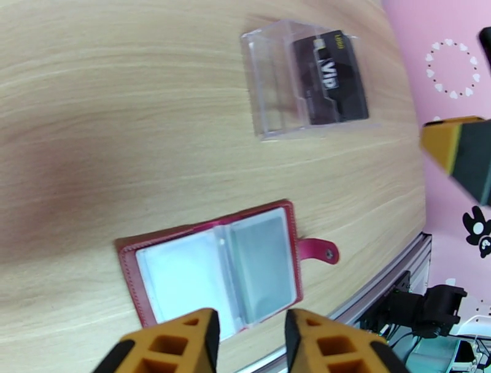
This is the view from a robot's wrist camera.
wrist image vertical delta from the gripper axis to the dark credit card near (326, 60):
Up: 9.6 centimetres.
sideways move to the dark credit card near (326, 60):
Right: 7.2 centimetres.
axial distance tip to the dark credit card near (326, 60):
18.4 centimetres.
